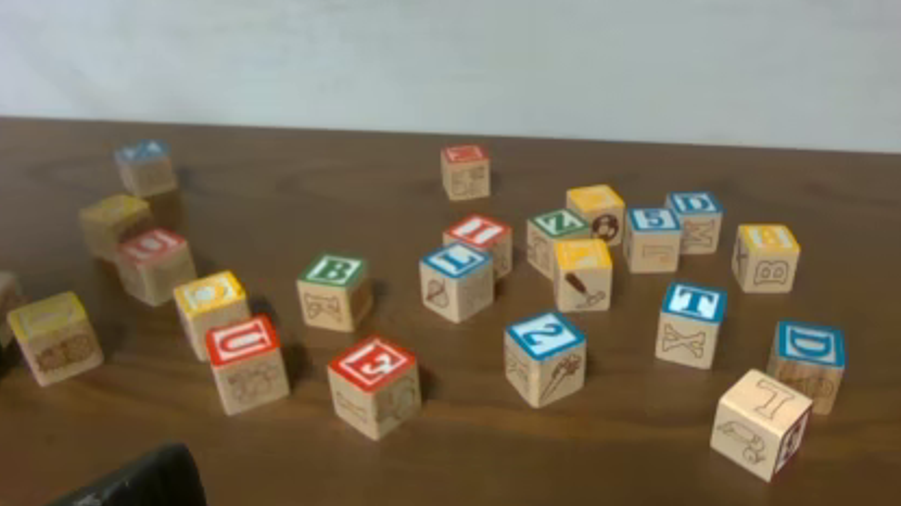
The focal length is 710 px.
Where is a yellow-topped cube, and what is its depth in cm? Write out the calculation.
Pixel: (580, 255)
Edge pixels: (582, 239), (582, 309)
Apparent span = 309 - 239 = 70 px
Actual span ≈ 4.0 cm
Distance = focal length * actual span / apparent span = 710 * 4.0 / 70 = 40.6 cm
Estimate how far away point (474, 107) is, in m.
0.61
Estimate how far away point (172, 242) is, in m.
0.40
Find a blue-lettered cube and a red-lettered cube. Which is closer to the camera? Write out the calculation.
Blue-lettered cube: pixel (695, 305), depth ≈ 36.1 cm
Red-lettered cube: pixel (372, 372), depth ≈ 31.4 cm
Depths: 31.4 < 36.1
Answer: red-lettered cube
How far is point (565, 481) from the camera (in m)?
0.30
